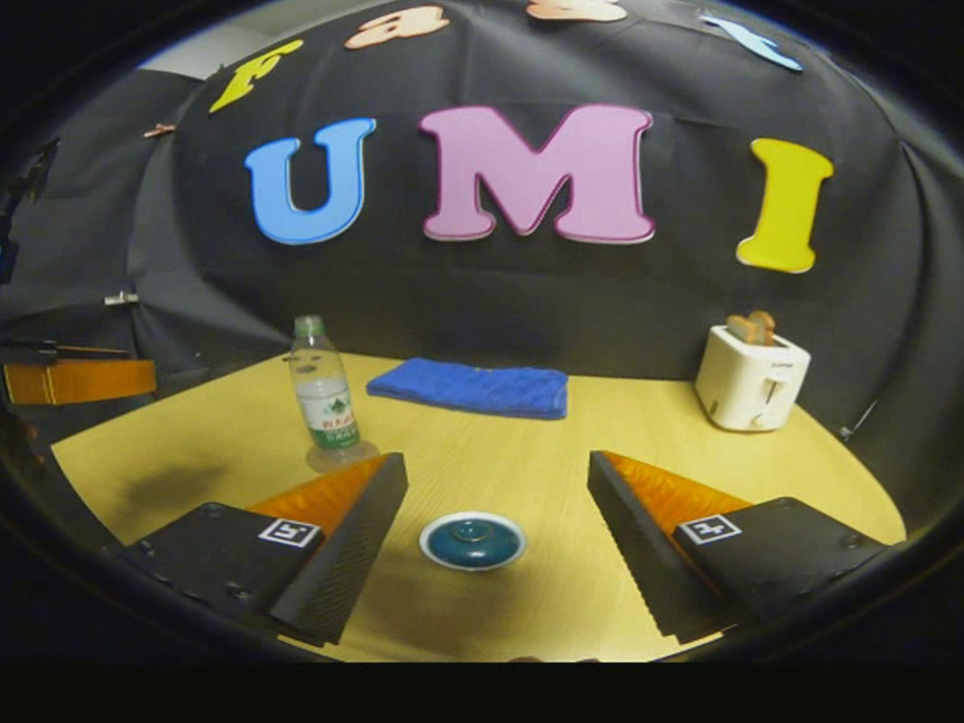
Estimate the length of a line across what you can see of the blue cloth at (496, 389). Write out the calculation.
Physical size ~ 34.1 cm
Opposite edges: (372, 379), (565, 395)
Apparent size = sqrt((565 - 372)**2 + (395 - 379)**2) = 194 px
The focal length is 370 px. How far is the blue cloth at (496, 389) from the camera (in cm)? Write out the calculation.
Depth = focal length * physical size / apparent size = 370 * 34.1 / 194 = 65.0 cm
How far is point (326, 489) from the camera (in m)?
0.109
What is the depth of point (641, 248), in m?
0.530
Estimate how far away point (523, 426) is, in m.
0.533
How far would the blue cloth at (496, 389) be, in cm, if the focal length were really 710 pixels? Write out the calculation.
Depth = focal length * physical size / apparent size = 710 * 34.1 / 194 = 124.8 cm
